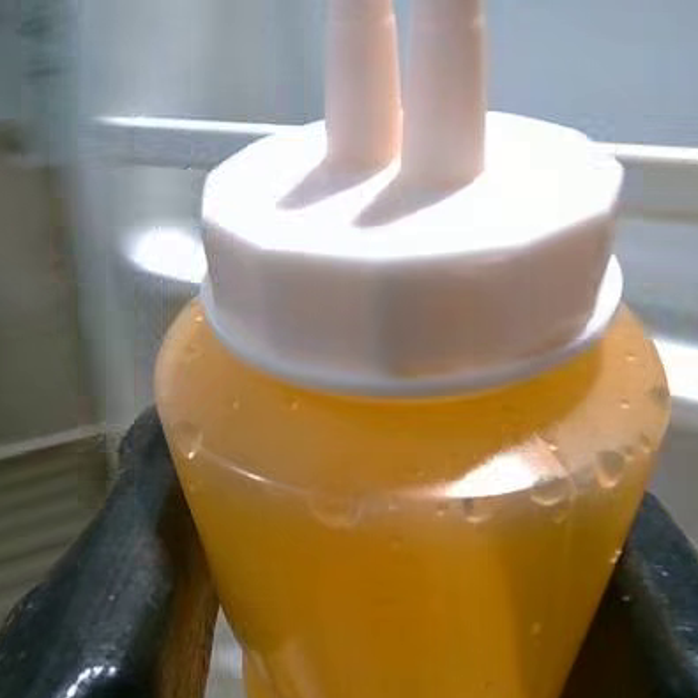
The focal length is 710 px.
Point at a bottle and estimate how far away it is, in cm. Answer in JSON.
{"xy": [412, 393], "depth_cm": 5.7}
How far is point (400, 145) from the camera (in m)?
0.061
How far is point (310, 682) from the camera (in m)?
0.067
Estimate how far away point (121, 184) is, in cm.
22.0
